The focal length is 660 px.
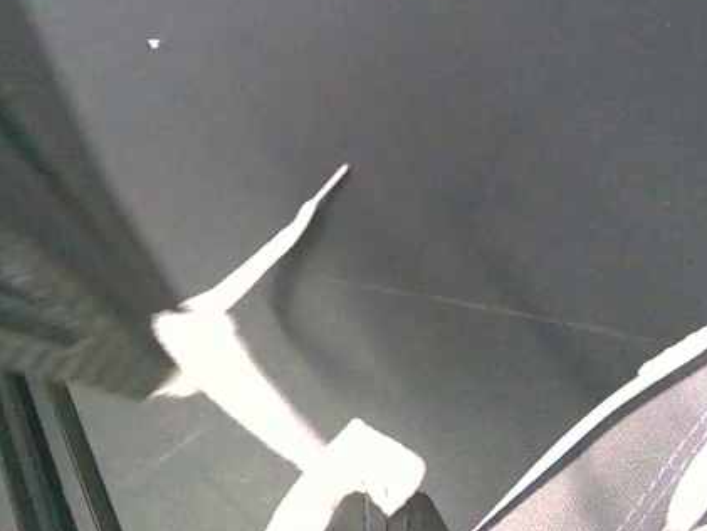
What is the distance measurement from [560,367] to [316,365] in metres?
0.079

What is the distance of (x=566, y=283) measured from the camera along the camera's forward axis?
0.196 meters

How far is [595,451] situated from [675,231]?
0.076 meters

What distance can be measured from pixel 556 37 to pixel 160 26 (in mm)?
193

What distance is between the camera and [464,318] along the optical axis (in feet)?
0.671

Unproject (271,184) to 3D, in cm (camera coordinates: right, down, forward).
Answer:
(-3.2, -3.1, 25.7)

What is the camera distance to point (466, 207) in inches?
8.63

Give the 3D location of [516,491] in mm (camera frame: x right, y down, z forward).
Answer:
(39, 55, 156)

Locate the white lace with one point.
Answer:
(343, 471)

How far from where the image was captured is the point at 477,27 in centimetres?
24.6

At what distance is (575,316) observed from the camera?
0.191 m

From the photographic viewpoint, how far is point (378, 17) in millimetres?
268

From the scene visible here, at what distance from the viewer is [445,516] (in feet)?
0.603

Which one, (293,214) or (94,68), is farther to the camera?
(94,68)

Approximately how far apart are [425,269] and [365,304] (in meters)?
0.023

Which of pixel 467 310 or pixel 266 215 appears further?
pixel 266 215

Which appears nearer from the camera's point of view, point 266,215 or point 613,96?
point 613,96

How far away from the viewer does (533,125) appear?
221mm
